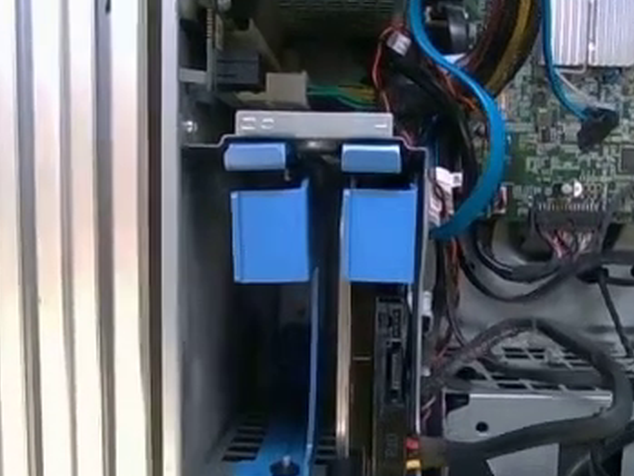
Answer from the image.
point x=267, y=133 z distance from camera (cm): 20.4
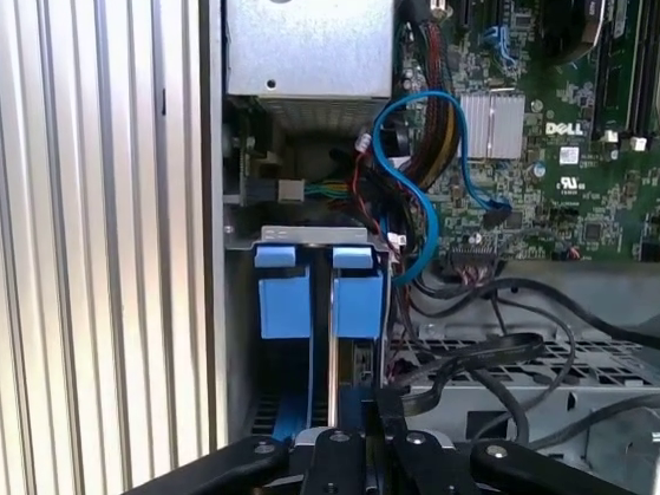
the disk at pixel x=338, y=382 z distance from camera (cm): 20.9
